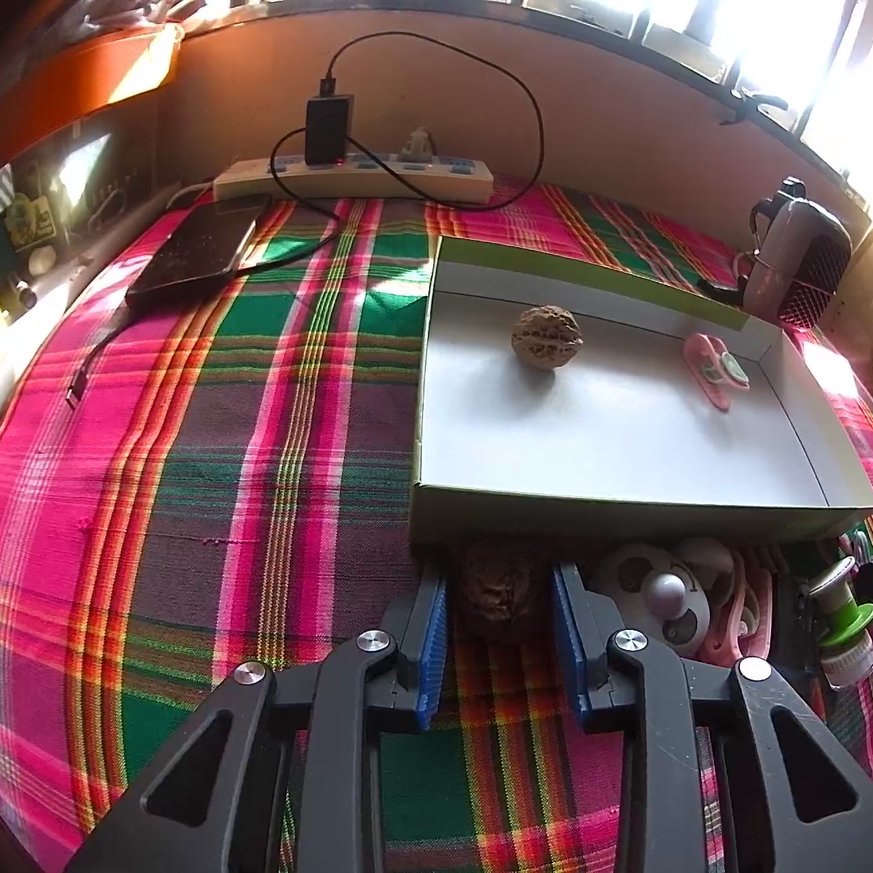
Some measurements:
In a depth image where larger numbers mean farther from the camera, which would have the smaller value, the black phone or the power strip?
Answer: The black phone.
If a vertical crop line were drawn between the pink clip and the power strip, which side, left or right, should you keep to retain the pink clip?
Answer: Right.
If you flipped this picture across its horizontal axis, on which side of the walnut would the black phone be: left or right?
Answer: Left.
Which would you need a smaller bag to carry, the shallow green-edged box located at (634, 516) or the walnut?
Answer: The walnut.
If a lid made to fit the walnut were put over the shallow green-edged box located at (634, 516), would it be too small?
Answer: Yes.
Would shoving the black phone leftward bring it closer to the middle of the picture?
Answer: No.
